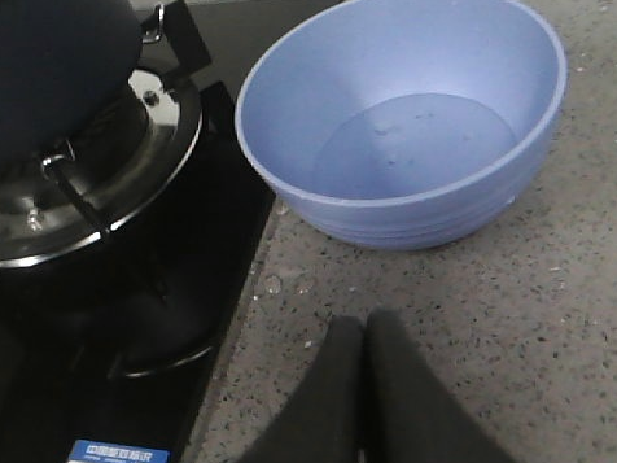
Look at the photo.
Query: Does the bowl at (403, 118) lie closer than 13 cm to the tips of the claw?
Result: nope
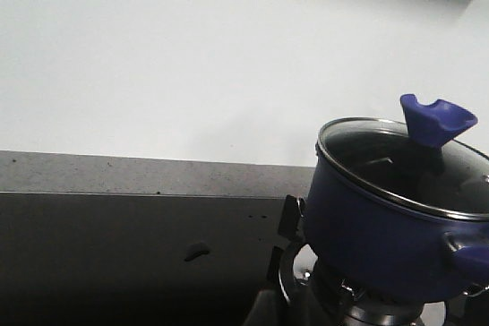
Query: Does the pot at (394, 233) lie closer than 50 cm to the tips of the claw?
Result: yep
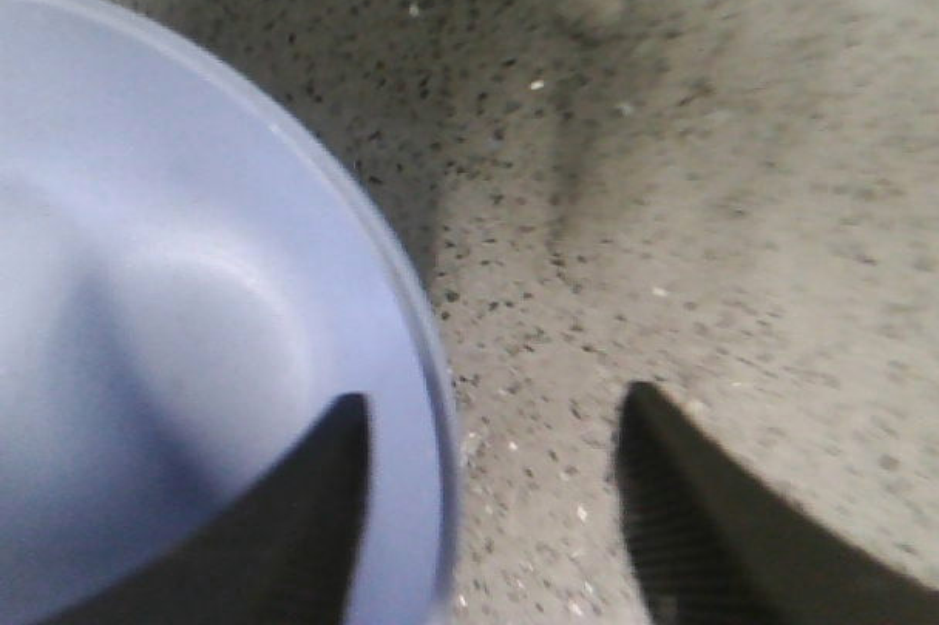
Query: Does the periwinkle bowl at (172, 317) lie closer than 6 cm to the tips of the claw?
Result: nope
